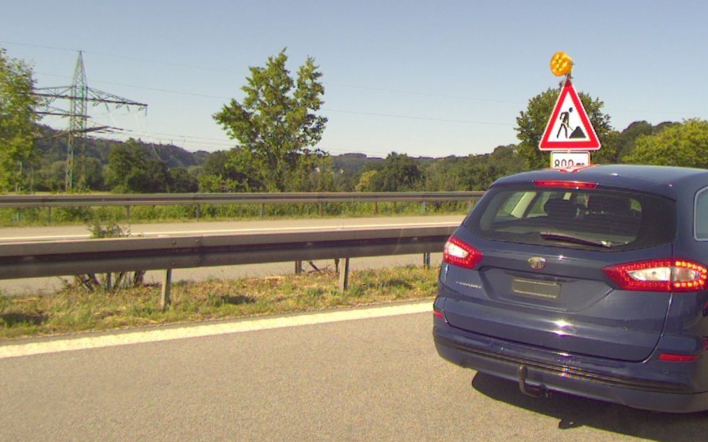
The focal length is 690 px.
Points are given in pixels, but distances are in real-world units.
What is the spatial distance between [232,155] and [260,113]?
2.13 meters

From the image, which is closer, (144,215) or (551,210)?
(551,210)

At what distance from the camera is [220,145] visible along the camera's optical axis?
28.4 m

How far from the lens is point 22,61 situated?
72.8 feet

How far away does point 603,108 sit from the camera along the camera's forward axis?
1612 inches

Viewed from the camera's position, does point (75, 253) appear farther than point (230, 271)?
No

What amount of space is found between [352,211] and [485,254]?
1821 centimetres

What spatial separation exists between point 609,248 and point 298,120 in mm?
25636

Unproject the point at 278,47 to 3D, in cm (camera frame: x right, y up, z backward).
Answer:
(-316, 704, -2847)

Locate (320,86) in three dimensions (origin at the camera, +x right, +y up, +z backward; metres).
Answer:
(-1.42, 5.53, -28.96)

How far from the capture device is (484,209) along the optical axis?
14.5ft

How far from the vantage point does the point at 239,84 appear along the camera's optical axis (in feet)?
92.1

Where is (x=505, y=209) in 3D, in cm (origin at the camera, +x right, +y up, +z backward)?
(115, 8, -520)

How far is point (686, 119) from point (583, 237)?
46591 millimetres

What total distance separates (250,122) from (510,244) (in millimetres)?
25629

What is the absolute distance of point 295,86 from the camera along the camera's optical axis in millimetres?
27573

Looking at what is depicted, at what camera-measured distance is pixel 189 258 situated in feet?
21.7

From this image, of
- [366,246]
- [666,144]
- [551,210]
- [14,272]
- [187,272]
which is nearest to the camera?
[551,210]

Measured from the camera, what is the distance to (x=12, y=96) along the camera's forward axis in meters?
21.7

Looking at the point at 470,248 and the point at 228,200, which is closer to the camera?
the point at 470,248

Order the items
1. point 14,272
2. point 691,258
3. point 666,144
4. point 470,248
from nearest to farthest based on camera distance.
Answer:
1. point 691,258
2. point 470,248
3. point 14,272
4. point 666,144

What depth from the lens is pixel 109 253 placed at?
634 centimetres

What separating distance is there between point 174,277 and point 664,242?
7753 mm
